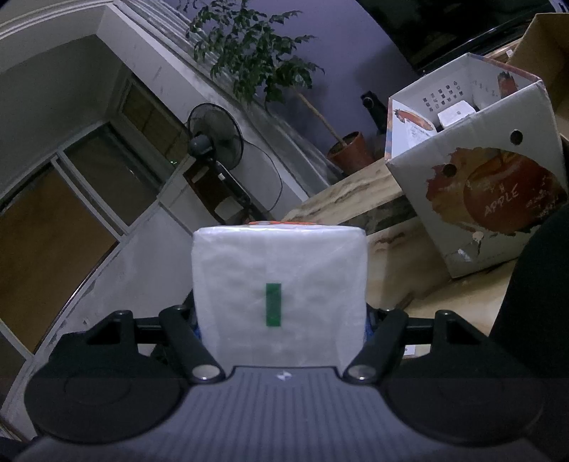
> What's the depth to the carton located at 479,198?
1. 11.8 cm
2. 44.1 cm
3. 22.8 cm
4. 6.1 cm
3.
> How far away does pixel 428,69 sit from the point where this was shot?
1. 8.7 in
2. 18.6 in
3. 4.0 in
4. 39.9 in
4.
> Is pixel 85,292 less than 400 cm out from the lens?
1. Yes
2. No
1.
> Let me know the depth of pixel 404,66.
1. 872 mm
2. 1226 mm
2.
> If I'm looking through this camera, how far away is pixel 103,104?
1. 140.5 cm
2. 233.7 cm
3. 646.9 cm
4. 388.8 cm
2.
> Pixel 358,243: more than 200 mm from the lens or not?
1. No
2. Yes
1.
